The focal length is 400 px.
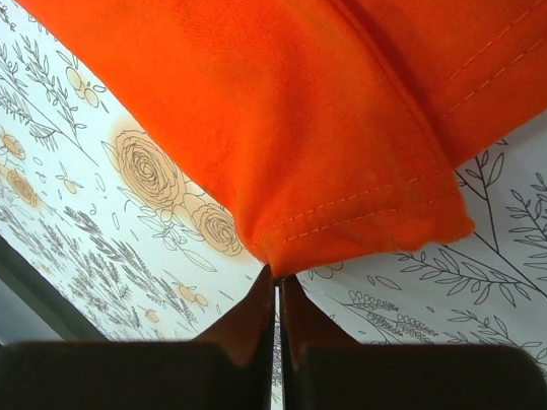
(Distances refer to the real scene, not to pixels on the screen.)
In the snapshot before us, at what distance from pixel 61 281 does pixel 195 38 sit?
0.935 feet

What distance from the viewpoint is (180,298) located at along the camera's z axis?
0.23 meters

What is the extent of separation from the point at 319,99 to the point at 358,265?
0.06 meters

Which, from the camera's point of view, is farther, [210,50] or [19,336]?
[19,336]

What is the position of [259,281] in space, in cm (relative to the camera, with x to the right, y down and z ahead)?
(-0.4, 2.4, 12.4)

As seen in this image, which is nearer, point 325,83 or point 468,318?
point 325,83

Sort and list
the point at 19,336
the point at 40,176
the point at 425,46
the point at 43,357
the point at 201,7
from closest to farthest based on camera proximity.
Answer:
the point at 43,357, the point at 425,46, the point at 201,7, the point at 40,176, the point at 19,336

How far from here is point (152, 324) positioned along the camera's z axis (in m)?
0.27

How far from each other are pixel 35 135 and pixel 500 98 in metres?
0.22

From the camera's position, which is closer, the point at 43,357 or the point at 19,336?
the point at 43,357

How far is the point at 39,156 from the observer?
0.745 ft

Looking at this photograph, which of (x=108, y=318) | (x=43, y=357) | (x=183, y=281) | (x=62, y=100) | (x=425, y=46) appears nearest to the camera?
(x=43, y=357)

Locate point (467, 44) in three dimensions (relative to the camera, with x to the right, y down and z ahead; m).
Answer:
(0.042, -0.034, 0.085)

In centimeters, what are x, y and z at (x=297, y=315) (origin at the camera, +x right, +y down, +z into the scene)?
(0.6, 2.6, 9.4)

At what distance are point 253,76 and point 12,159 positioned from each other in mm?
206

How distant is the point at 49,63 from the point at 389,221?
0.514ft

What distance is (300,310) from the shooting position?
0.10 m

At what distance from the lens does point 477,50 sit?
8.5cm

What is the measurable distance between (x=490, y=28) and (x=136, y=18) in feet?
0.33

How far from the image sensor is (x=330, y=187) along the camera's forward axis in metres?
0.12

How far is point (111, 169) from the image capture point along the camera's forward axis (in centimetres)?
19.3

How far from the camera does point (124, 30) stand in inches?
5.17

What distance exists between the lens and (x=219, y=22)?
11.1 cm
